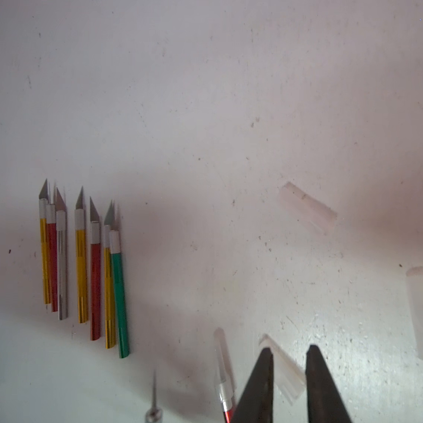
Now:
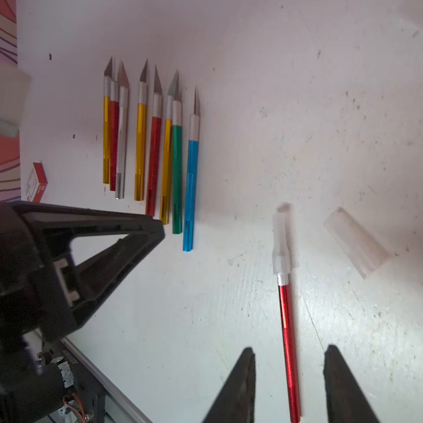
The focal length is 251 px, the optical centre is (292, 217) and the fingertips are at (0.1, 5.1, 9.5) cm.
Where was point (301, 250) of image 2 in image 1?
[239, 373]
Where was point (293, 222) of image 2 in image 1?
[229, 345]
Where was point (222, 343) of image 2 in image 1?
out of view
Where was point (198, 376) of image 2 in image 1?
out of view
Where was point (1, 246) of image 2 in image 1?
out of view
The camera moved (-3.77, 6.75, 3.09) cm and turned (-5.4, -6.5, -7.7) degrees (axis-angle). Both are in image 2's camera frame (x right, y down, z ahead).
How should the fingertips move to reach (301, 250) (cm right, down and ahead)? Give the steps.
Same point in image 1: (239, 373)
Lens distortion: small, but non-square pixels can throw off triangulation
Depth by eye ≈ 17.9 cm
Right of the camera ≈ 0.7 cm
Down from the camera ≈ 2.2 cm
Offset = (right, down, depth) - fingertips = (0.7, 2.2, 17.9) - (0.1, 5.1, 9.5) = (0.6, -2.9, 8.4) cm
Would closing now pinch that exact spot? no
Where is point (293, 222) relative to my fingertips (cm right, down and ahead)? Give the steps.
Same point in image 1: (229, 345)
Lens distortion: small, but non-square pixels can throw off triangulation
Depth by eye ≈ 18.1 cm
Right of the camera = (x - centre x) · depth / focal length = (293 - 292) · 18.1 / 251 = 0.1 cm
Down from the camera = (y - centre y) · depth / focal length = (222 - 217) · 18.1 / 251 = 0.4 cm
Offset = (right, down, depth) - fingertips = (0.1, 0.4, 18.1) - (0.1, 5.1, 9.5) = (0.0, -4.7, 8.6) cm
Would closing now pinch that exact spot? no
